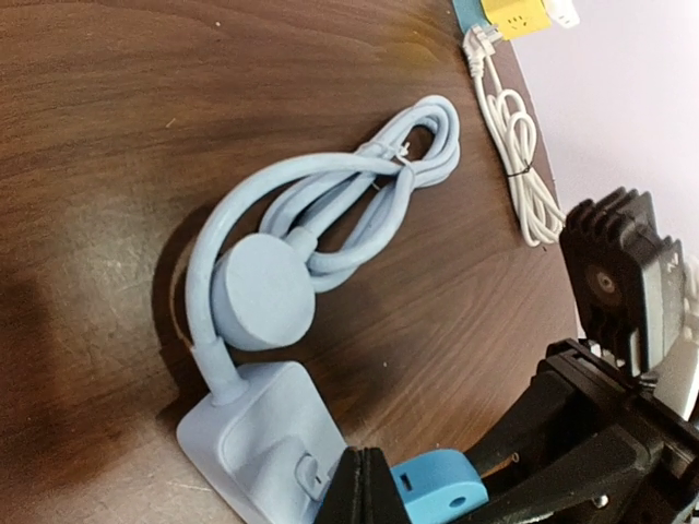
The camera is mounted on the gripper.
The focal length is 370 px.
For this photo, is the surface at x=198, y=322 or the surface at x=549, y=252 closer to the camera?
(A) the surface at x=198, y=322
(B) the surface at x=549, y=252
A
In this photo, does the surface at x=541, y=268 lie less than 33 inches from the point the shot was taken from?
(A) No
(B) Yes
B
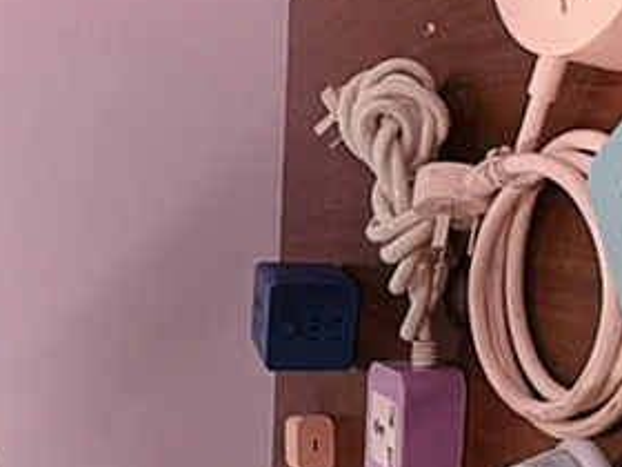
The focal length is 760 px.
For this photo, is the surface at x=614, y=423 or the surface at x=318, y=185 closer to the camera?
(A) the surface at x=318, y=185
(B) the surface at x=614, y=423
B
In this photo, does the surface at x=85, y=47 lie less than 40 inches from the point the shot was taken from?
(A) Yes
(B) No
A
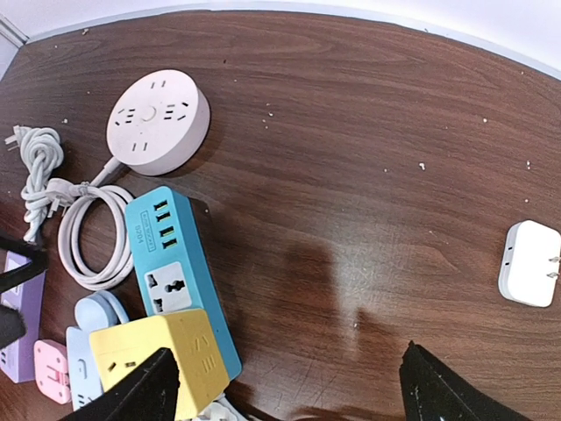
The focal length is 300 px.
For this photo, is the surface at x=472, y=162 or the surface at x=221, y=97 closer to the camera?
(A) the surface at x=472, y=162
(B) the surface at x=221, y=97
A
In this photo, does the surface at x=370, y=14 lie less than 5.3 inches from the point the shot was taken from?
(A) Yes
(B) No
B
